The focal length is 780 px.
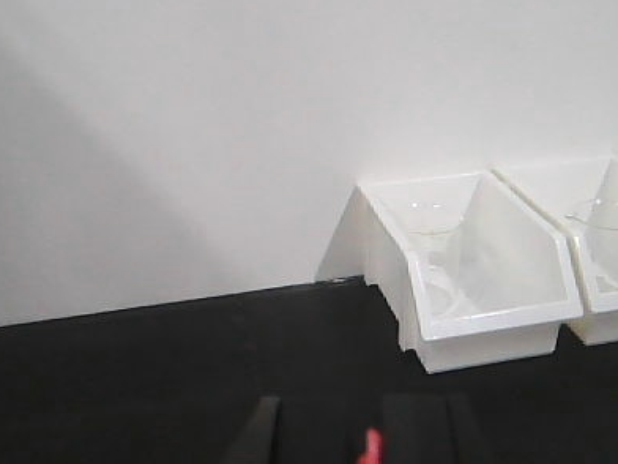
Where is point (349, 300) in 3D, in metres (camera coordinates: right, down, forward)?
(0.043, 0.073, 0.828)

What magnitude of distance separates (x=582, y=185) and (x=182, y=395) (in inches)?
19.90

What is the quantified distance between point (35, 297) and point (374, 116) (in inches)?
15.48

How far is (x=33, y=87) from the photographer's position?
2.418 ft

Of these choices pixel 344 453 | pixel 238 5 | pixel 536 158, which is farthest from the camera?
pixel 536 158

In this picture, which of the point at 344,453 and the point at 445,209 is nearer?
the point at 344,453

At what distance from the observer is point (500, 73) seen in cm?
81.7

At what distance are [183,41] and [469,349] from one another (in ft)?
1.27

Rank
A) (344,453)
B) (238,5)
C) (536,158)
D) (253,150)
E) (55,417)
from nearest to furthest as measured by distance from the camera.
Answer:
(344,453)
(55,417)
(238,5)
(253,150)
(536,158)

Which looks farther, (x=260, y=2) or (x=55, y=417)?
(x=260, y=2)

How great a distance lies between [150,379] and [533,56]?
0.51 metres

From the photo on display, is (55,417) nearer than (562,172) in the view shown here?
Yes

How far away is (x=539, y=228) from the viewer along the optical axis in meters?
0.72

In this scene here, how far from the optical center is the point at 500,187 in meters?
0.81

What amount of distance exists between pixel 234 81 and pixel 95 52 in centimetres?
12.7

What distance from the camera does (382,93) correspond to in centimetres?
80.2

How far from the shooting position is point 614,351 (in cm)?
71.6

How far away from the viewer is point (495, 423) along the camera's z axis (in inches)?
24.92

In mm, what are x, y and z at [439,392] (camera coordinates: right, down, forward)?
(115, 141, 676)

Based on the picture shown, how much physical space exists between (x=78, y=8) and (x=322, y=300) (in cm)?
36.6

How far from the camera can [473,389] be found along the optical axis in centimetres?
67.7

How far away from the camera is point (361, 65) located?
0.79m

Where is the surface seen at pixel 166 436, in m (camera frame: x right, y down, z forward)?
(-0.116, 0.168, 0.647)
